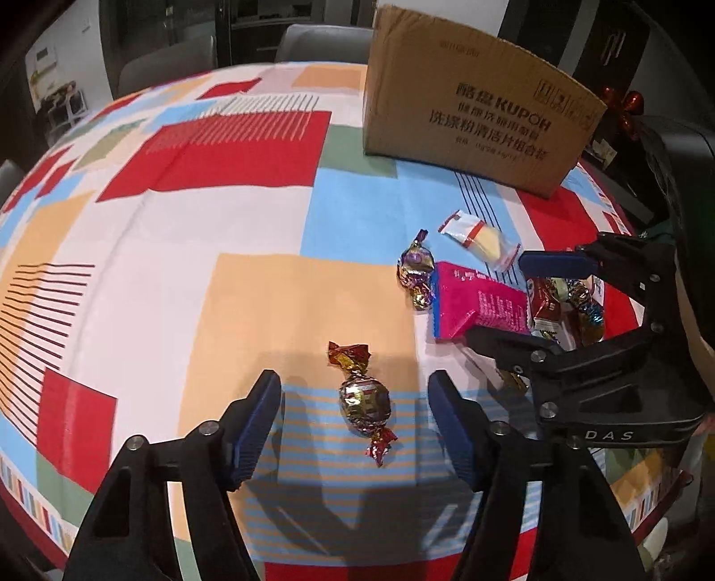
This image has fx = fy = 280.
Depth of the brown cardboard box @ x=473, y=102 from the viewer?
roughly 17.2 centimeters

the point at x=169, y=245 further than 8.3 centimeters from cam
yes

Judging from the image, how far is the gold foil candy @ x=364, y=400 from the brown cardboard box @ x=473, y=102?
roughly 24.4 centimeters

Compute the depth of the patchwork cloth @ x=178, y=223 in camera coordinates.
roughly 17.7 centimeters

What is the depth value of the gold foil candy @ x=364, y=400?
roughly 11.9 centimeters

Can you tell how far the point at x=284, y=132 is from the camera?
roughly 25.1 centimeters

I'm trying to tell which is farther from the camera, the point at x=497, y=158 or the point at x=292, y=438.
the point at x=497, y=158

